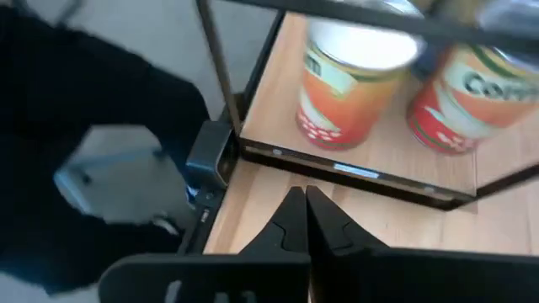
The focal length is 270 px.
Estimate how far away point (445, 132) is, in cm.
20.5
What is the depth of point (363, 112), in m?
0.18
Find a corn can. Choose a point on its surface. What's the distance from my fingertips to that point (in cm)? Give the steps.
Where the fingertips would meet: at (298, 200), depth ≈ 10.9 cm
Corn can: at (477, 95), depth ≈ 16.5 cm
Forward = object depth - fingertip depth = 16.5 - 10.9 = 5.6 cm
Right of the fingertips ≈ 11.5 cm
Down from the fingertips ≈ -5.4 cm
Distance = √(forward² + right² + down²) = √(5.6² + 11.5² + (-5.4)²) = 13.9 cm
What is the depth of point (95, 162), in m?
1.08
